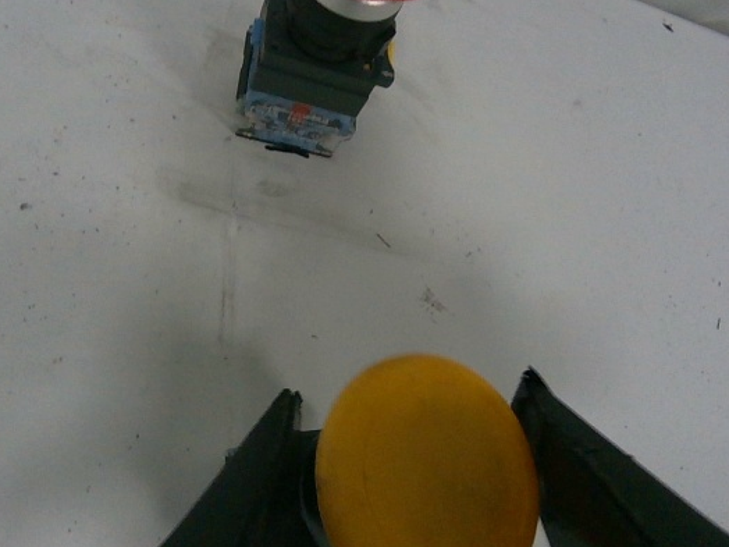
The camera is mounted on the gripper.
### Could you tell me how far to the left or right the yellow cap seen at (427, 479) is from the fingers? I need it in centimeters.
0.4 right

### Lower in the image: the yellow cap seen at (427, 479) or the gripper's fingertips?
the yellow cap seen at (427, 479)

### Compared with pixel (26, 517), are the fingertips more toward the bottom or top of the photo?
top

